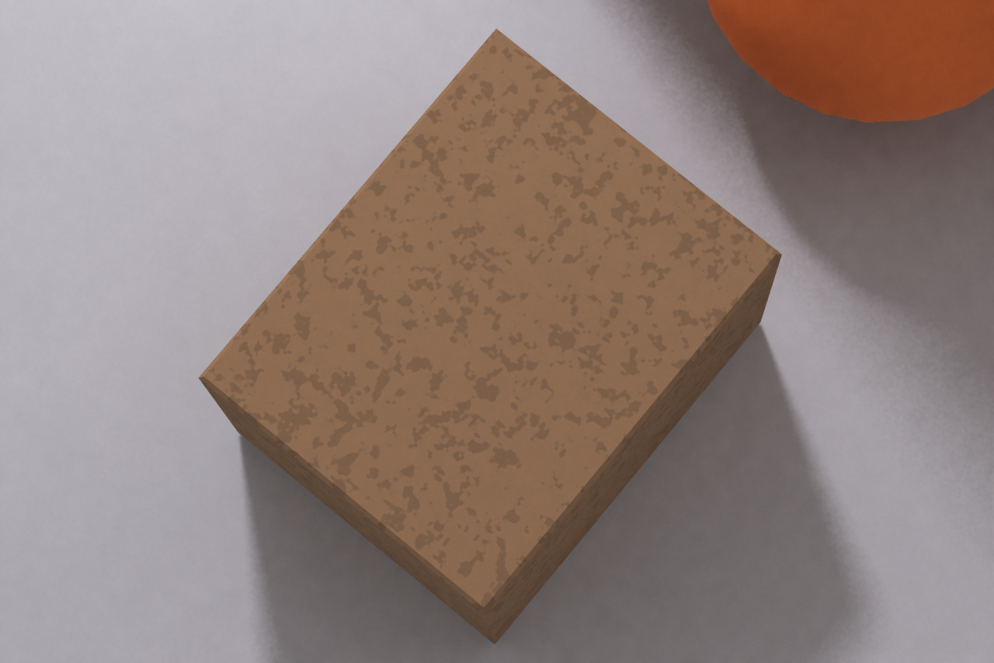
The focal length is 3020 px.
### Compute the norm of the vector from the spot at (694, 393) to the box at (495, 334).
Best guess: 2.6 in.

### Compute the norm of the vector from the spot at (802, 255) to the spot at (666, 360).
Best guess: 3.2 in.

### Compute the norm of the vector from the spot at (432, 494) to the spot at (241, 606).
Best guess: 3.2 in.

